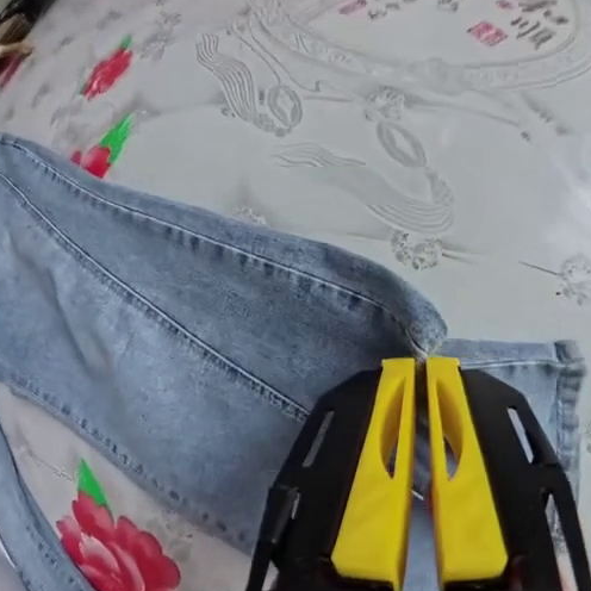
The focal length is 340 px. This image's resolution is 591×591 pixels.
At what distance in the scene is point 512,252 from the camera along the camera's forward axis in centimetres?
21.8

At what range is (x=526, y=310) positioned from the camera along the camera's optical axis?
20.9 centimetres

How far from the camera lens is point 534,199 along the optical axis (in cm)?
21.8

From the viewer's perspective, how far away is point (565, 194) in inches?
8.27

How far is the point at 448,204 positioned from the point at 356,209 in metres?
0.070

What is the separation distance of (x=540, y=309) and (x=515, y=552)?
0.723 ft

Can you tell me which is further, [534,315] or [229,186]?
[229,186]

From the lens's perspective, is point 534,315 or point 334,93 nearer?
point 534,315

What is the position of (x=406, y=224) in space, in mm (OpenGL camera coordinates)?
(80, 55, -243)

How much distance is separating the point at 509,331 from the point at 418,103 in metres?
0.205

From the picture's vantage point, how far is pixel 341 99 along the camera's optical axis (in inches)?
10.63

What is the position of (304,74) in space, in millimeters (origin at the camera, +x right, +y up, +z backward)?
(-6, 200, -283)

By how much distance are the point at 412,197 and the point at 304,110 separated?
12.1 centimetres

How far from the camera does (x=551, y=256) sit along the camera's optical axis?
208 mm

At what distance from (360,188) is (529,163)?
0.458 feet

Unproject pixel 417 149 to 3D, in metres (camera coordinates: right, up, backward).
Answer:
(0.088, 0.120, -0.250)

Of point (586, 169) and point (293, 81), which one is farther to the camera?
point (293, 81)

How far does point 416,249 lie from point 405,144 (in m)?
0.090

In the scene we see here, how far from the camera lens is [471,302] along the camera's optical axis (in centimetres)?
22.3

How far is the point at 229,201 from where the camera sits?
11.08 inches

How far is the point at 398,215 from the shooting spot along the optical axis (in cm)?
24.6
